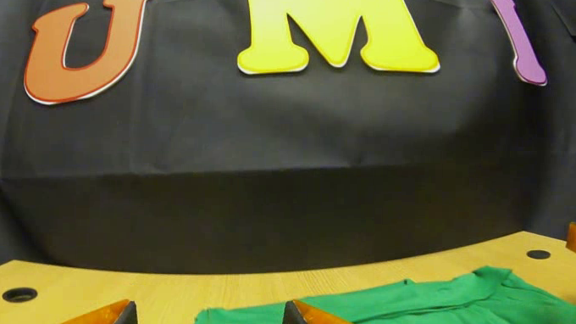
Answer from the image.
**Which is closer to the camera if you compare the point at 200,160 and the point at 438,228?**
The point at 200,160.

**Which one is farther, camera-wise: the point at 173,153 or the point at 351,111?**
The point at 351,111.

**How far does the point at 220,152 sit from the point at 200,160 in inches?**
1.3 in.

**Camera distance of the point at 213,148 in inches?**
15.5 in.

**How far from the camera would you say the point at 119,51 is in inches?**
15.1 in.

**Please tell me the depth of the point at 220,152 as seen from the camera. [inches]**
15.6 in.

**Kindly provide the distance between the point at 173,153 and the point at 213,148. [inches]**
2.5 in.

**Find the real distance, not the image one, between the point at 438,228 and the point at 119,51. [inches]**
28.3 in.

